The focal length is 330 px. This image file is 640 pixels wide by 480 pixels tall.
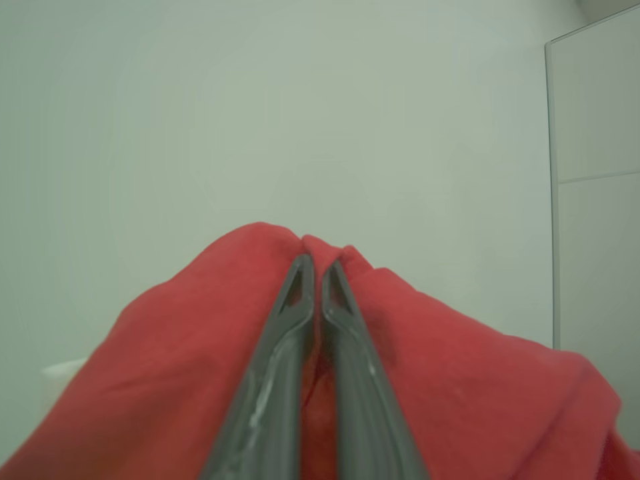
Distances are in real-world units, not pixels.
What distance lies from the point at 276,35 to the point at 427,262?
23.26 inches

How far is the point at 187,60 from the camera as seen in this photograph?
52.4cm

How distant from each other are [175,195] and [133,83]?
6.87 inches

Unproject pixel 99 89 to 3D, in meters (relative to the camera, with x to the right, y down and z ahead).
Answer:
(-0.315, -0.217, 0.457)

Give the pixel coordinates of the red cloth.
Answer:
[471, 393]

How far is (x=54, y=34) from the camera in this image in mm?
419

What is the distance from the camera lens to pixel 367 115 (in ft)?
2.40

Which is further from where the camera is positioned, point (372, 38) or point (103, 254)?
point (372, 38)

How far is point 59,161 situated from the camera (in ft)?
1.41

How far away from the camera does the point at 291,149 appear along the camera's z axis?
2.115ft

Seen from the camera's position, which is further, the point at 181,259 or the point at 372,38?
the point at 372,38

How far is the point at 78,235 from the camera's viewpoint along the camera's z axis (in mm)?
444

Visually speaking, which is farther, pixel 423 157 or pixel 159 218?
pixel 423 157

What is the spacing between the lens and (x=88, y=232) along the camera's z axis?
451 millimetres

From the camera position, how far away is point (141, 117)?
0.49 metres

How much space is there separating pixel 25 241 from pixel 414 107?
798 millimetres

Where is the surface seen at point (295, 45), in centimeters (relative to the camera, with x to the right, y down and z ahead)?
(-4.7, -37.4, 63.2)

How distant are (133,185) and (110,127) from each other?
0.09 m
